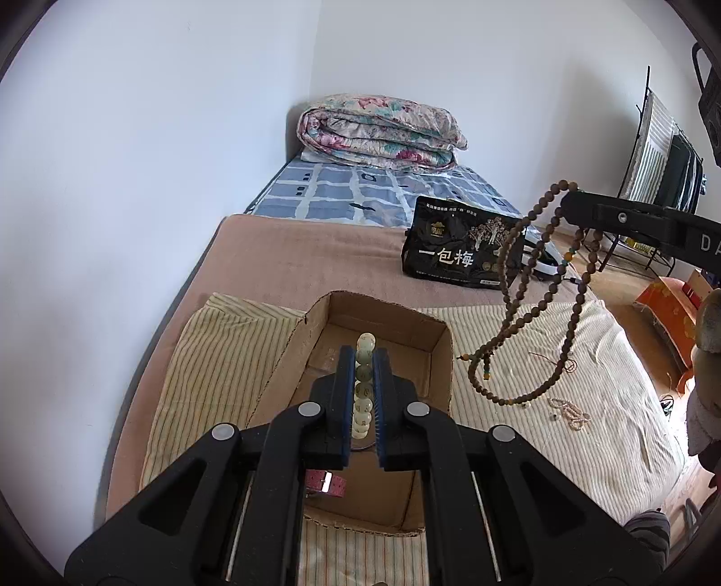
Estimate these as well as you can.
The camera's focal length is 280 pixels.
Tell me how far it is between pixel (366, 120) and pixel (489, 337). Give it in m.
Straight line: 0.978 m.
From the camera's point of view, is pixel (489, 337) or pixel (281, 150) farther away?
pixel (281, 150)
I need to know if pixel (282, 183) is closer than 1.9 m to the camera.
Yes
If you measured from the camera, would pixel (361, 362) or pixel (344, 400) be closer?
Pixel (344, 400) is closer to the camera.
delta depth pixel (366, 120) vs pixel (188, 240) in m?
Around 0.578 m deeper.
